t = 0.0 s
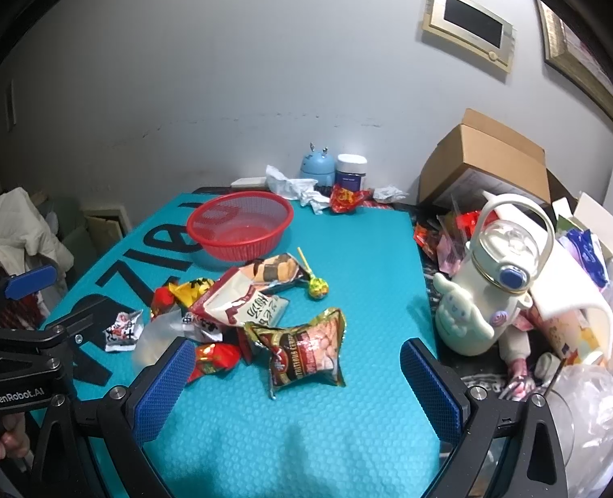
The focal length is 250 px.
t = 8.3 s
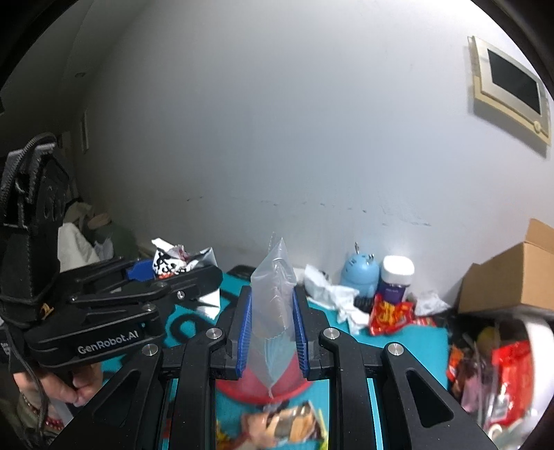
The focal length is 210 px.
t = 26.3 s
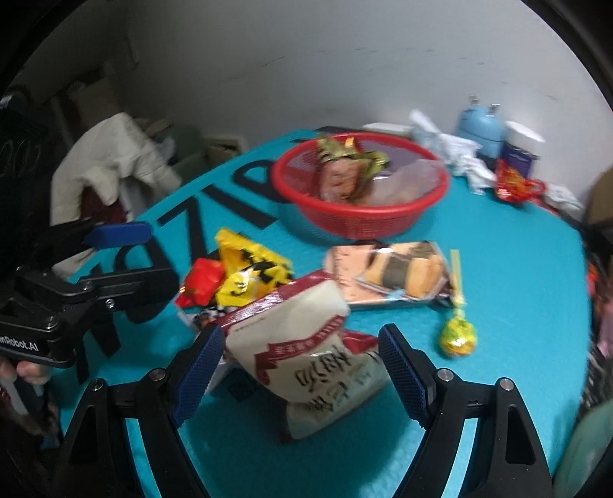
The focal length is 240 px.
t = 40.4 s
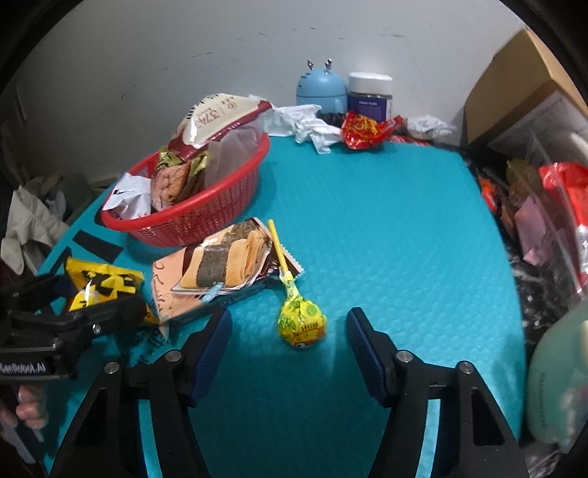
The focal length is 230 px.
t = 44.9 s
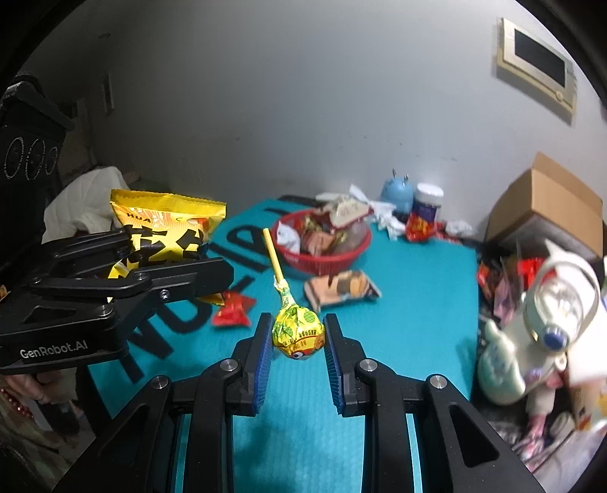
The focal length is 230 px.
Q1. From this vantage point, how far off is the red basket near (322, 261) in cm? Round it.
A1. 34cm

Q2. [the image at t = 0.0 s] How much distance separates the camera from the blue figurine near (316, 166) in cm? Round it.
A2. 54cm

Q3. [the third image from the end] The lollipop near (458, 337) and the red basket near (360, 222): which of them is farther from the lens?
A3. The red basket

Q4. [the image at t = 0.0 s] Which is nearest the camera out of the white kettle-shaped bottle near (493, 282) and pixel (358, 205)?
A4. The white kettle-shaped bottle near (493, 282)

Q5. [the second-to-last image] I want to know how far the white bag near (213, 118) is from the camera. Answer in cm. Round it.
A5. 17cm

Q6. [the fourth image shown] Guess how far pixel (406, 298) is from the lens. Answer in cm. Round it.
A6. 13cm

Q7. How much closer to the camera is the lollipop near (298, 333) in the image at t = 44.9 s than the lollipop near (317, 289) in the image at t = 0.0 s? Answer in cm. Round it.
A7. 21cm

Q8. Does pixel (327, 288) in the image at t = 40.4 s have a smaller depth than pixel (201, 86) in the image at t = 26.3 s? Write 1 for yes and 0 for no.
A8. 1

